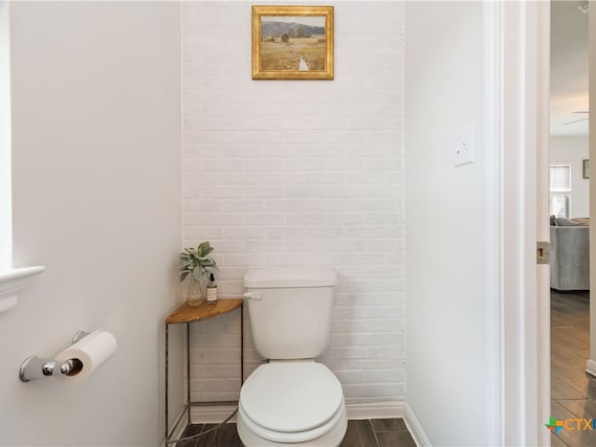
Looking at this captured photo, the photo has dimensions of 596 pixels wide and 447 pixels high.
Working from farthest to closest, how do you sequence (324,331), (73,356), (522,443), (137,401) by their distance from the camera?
(324,331)
(137,401)
(522,443)
(73,356)

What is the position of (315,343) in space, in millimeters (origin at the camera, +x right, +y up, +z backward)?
(82, -547, -1428)

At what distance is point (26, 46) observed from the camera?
671 millimetres

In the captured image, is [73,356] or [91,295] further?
[91,295]

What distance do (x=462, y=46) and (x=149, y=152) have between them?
1.17 metres

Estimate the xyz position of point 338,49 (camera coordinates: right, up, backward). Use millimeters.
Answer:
(206, 873, -1577)

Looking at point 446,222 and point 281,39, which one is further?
point 281,39

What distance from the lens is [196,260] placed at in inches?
56.5

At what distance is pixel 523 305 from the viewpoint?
2.78ft

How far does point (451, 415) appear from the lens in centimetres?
112

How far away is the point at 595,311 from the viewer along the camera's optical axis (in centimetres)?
188

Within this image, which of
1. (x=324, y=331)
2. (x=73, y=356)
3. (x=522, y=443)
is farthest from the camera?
(x=324, y=331)

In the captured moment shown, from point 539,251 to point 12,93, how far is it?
4.26ft

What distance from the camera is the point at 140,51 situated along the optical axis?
115cm

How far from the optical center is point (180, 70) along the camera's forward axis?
5.06ft

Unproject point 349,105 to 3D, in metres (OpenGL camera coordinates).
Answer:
(0.26, 0.59, -1.58)

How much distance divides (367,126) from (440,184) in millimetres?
546

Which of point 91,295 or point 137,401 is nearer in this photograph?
point 91,295

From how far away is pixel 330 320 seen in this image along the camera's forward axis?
1446mm

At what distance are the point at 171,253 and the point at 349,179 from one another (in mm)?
917

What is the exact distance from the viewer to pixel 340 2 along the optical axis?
1.57 m

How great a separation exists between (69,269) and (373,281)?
4.14ft

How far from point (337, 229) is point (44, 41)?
49.2 inches
